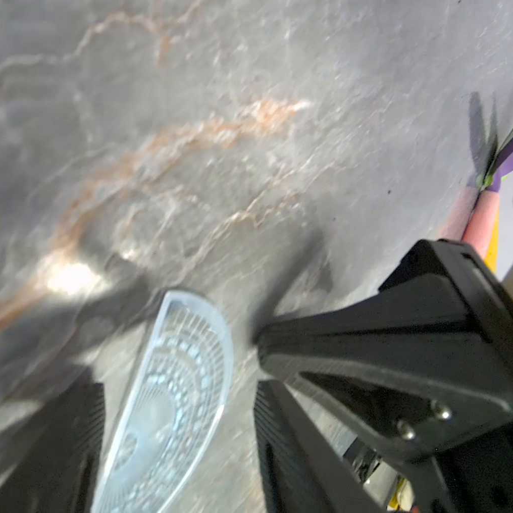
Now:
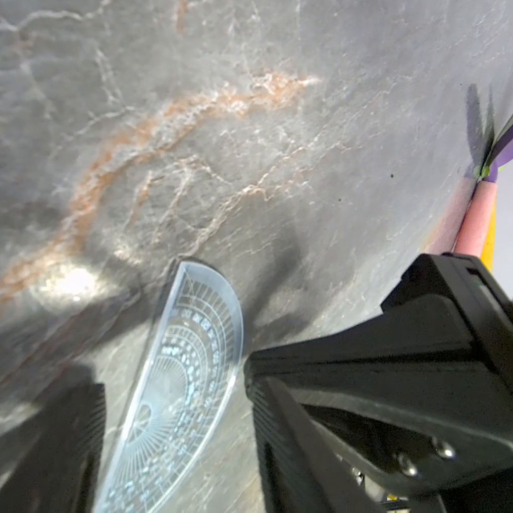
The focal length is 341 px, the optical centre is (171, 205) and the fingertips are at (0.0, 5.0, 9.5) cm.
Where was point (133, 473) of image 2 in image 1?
[119, 500]
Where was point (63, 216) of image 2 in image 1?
[42, 255]
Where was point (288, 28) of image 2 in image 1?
[277, 55]
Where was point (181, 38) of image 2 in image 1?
[164, 73]
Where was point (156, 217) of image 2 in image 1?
[140, 249]
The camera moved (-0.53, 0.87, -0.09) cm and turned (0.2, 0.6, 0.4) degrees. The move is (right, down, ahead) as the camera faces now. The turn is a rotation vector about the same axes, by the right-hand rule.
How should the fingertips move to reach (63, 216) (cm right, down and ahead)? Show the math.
Same point in image 1: (42, 255)
Lens distortion: small
Corrected for the turn = (42, 255) rotated by (-0.2, -0.6, -0.4) degrees = (38, 257)
Parallax in y = 257 - 216 = 41 px
Pixels from centre = 257 - 205 = 52 px
Depth = (focal length · move down - pixels from centre · move ahead) / parallax = (341 · 0.87 - 52 · (-0.09)) / 41 = (296.67 - (-4.68)) / 41 = 301.35 / 41 = 7.4 cm
Right of the camera = (x - centre x) · depth / focal length = (63 - 171) · 7.4 / 341 = -2.3 cm
Down from the camera = (y - centre y) · depth / focal length = (216 - 205) · 7.4 / 341 = 0.2 cm
From the fingertips = (right, down, depth) - fingertips = (-2.3, 0.2, 7.4) - (0.0, 5.0, 9.5) = (-2.3, -4.8, -2.1) cm
Is that point where the fingertips would close? no
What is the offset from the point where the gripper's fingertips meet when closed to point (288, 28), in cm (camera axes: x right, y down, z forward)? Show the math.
Same point in image 1: (277, 55)
Lens distortion: small
Corrected for the turn = (277, 55) rotated by (-0.2, -0.6, -0.4) degrees = (272, 56)
Parallax in y = 56 - 28 = 28 px
Pixels from centre = 56 - 205 = -149 px
Depth = (focal length · move down - pixels from centre · move ahead) / parallax = (341 · 0.87 - (-149) · (-0.09)) / 28 = (296.67 - 13.41) / 28 = 283.26 / 28 = 10.1 cm
Right of the camera ≈ 3.5 cm
Down from the camera ≈ -4.9 cm
From the fingertips = (right, down, depth) - fingertips = (3.5, -4.9, 10.1) - (0.0, 5.0, 9.5) = (3.5, -9.9, 0.6) cm
Is that point where the fingertips would close? no
